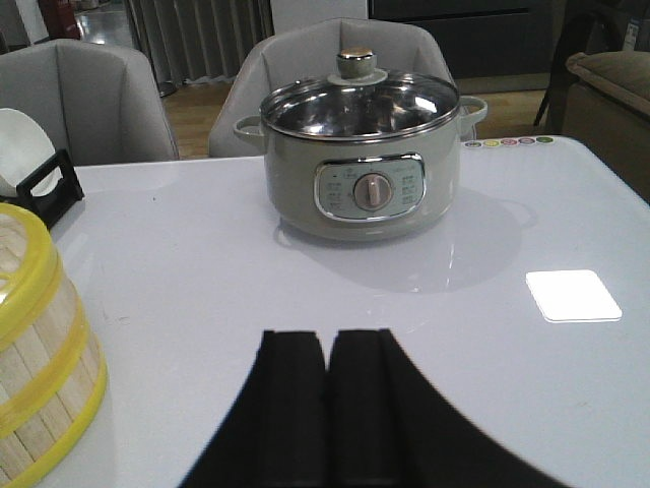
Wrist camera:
Q: Please tell me the depth of the surface at (135, 57) as seen from the camera.
A: roughly 92.2cm
Q: Is the surface at (462, 379) set back farther from the camera than the surface at (336, 365)?
A: yes
Q: Looking at this photo, is the surface at (18, 132) or the surface at (395, 272) farther from where the picture was taken?
A: the surface at (18, 132)
